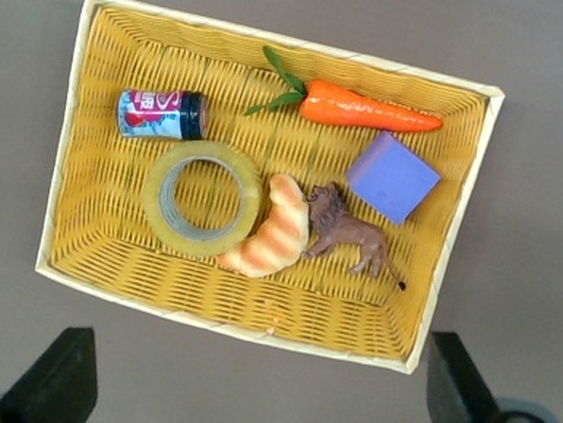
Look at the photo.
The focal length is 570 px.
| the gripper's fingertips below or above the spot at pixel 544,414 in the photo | above |
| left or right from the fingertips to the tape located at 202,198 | left |
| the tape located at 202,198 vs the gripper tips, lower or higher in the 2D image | higher |
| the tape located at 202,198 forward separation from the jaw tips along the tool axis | 43.4 cm |
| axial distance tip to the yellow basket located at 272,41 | 36.3 cm |
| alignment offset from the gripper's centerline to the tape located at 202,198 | 9.3 cm left / 5.4 cm down |
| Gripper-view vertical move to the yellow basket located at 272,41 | up |
